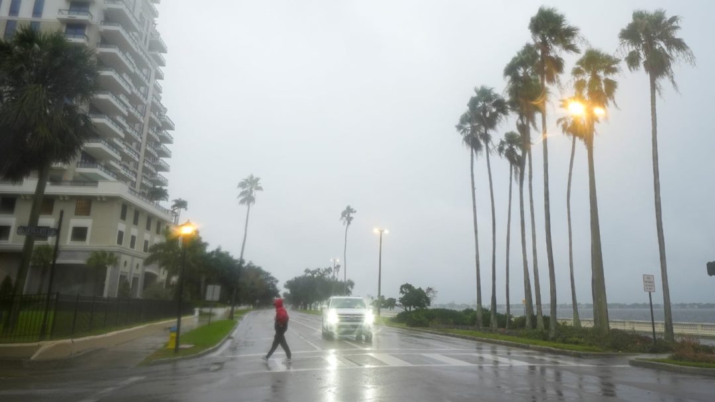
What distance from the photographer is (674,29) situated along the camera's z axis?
76.1ft

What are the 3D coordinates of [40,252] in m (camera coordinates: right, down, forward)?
(-26.80, 4.33, 41.75)

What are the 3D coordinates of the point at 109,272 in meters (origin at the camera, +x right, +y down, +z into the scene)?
(-22.81, 6.55, 45.50)

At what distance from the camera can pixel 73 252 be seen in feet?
150

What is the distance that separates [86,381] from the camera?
1048cm

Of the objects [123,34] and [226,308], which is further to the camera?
[226,308]

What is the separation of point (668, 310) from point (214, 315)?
47021 mm

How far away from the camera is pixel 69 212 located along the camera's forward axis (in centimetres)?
4691

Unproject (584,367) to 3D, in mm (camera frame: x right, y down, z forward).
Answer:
(6390, 4692, 13938)

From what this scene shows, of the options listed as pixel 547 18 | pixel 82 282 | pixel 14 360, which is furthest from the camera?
pixel 82 282

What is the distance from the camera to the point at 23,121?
62.5 feet

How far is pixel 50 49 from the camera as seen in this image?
20.1m

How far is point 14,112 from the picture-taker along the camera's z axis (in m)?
18.8

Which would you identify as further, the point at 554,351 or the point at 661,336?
the point at 661,336

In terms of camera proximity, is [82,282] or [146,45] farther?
[146,45]

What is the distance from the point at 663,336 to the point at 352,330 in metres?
17.9

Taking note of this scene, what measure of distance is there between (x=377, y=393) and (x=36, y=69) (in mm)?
19691

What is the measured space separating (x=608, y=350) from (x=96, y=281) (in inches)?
1693

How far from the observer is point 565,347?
19609mm

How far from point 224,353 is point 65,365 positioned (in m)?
4.70

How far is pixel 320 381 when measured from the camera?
10.1 meters

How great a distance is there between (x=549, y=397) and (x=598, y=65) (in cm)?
2100

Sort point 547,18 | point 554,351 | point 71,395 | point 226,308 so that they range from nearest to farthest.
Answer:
point 71,395, point 554,351, point 547,18, point 226,308
